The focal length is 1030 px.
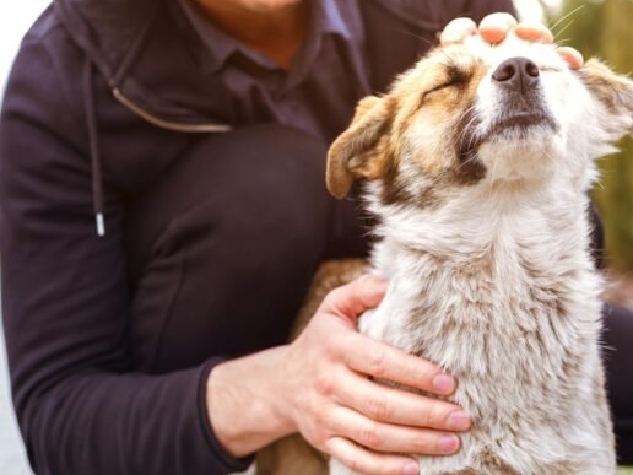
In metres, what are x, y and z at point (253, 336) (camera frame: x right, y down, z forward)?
(-0.16, 0.26, 2.67)

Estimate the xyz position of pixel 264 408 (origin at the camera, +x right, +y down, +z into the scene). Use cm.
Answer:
(-11, 37, 220)

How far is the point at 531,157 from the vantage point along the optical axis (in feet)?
6.47

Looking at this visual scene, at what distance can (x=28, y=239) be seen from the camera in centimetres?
260

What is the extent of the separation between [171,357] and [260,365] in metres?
0.47

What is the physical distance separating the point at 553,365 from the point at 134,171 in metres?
1.24

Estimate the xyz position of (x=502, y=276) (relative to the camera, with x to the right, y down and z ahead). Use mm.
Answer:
(378, 80, 2076)

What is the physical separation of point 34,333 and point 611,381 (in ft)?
4.74

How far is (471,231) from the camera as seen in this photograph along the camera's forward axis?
2.09m

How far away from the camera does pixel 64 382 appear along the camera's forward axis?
251 cm

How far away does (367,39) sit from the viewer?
2797mm

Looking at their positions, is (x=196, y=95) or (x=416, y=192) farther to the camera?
(x=196, y=95)

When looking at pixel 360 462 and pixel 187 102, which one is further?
pixel 187 102

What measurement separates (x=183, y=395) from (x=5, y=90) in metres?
0.98

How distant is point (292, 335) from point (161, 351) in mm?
347

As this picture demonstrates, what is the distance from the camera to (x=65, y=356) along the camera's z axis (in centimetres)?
254

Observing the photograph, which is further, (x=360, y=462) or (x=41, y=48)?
(x=41, y=48)

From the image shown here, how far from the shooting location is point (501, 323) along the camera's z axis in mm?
2053

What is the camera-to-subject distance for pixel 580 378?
2.06 meters

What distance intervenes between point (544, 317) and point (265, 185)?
86cm

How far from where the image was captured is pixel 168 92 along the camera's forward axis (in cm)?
261
